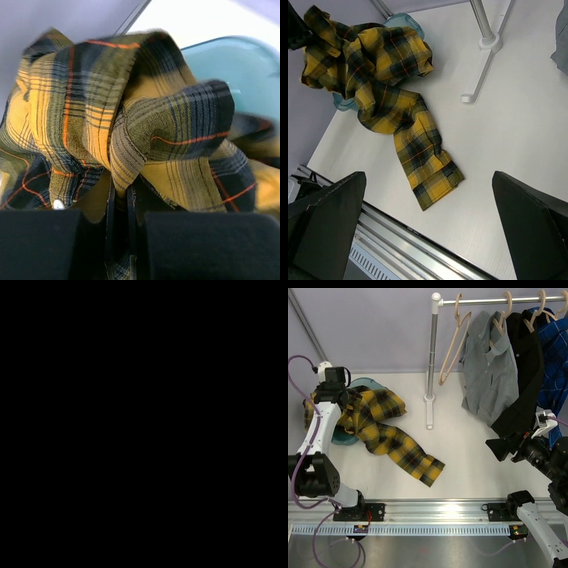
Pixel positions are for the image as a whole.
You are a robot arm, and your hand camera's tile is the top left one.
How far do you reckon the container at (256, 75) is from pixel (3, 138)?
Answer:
It comes to 34.8 cm.
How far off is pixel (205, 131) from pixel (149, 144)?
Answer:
It's about 3.0 cm.
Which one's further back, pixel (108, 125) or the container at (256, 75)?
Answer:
Looks like the container at (256, 75).
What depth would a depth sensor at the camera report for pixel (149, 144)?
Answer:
The camera is 11.4 cm from pixel (149, 144).
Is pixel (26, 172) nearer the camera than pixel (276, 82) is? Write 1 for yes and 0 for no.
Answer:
1
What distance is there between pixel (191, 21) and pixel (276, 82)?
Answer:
20.4 cm or so.
